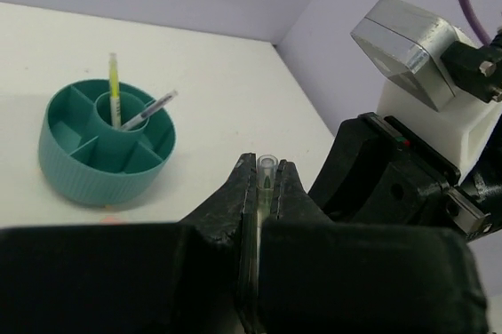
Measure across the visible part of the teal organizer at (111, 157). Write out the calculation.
Actual span ≈ 13.9 cm
Opposite edges: (45, 117), (157, 175)
Span in pixels = √((157 − 45)² + (175 − 117)²) = 126 px
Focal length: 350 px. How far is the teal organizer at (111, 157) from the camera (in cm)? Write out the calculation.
Depth = focal length × actual span ÷ span in pixels = 350 × 13.9 ÷ 126 = 38.6 cm
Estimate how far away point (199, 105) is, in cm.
65.6
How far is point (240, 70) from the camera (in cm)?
80.9
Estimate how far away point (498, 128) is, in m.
0.192
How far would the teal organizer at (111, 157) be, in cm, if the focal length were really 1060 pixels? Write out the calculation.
Depth = focal length × actual span ÷ span in pixels = 1060 × 13.9 ÷ 126 = 116.9 cm
